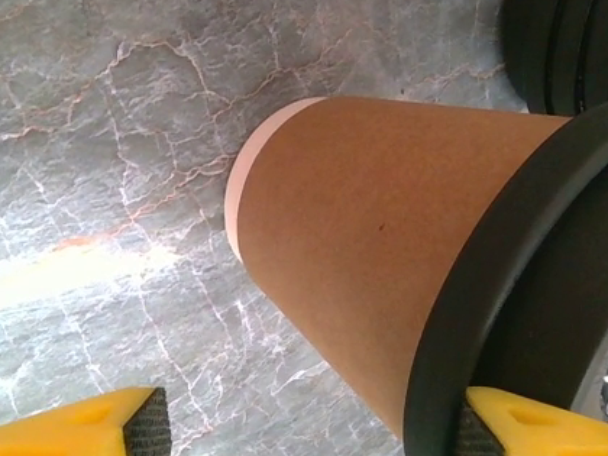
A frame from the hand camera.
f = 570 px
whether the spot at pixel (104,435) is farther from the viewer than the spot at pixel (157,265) no
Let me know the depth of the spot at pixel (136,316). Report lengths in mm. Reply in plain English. From the lens, the spot at pixel (136,316) is about 159 mm away.
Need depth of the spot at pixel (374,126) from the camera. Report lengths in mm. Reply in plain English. Measured from the camera, the spot at pixel (374,126) is 128 mm away.
